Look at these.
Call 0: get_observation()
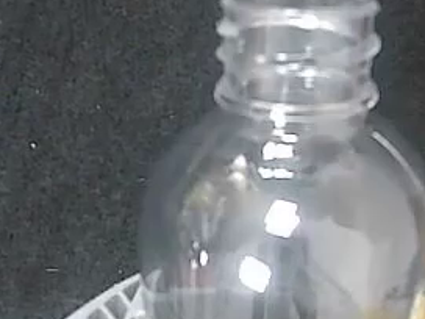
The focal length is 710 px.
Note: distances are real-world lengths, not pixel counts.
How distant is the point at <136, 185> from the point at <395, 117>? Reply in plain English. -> The 3D distance between the point at <395, 117> and the point at <136, 185> comes to 66 mm.
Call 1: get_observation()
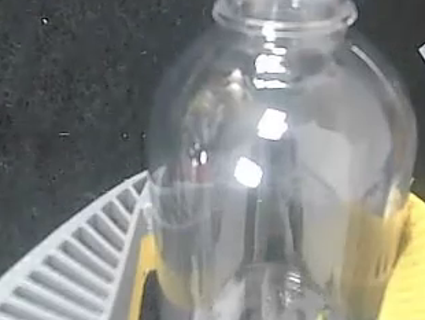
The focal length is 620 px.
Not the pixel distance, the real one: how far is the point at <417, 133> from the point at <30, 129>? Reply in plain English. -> In the real scene, the point at <417, 133> and the point at <30, 129> are separated by 108 mm, point to point.
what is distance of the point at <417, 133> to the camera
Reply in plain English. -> The point at <417, 133> appears at a camera distance of 173 mm.
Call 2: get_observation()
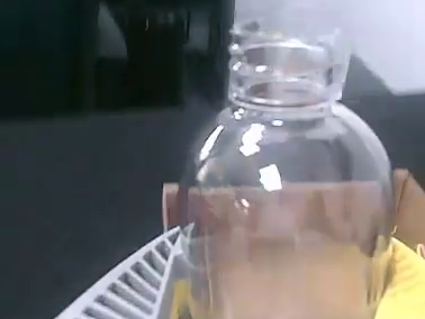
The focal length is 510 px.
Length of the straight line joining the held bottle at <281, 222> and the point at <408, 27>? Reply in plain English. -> The direct distance between the held bottle at <281, 222> and the point at <408, 27> works out to 1169 mm.
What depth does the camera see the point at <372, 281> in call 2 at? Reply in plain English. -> The range from the camera to the point at <372, 281> in call 2 is 102 mm.
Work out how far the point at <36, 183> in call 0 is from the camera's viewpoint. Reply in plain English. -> The camera sees the point at <36, 183> in call 0 at a depth of 177 mm.
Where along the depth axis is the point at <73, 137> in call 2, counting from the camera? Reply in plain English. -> From the lens, the point at <73, 137> in call 2 is about 435 mm away.
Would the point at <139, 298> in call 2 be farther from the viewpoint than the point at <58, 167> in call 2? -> No
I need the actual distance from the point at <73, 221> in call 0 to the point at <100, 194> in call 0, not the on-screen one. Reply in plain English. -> The Euclidean distance from the point at <73, 221> in call 0 to the point at <100, 194> in call 0 measures 10 mm.
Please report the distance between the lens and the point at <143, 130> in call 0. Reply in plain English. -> Looking through the camera, the point at <143, 130> in call 0 is about 175 mm away.
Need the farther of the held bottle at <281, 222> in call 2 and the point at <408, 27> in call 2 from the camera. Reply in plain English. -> Comparing the point at <408, 27> in call 2 and the held bottle at <281, 222> in call 2, the more distant object is the point at <408, 27> in call 2.
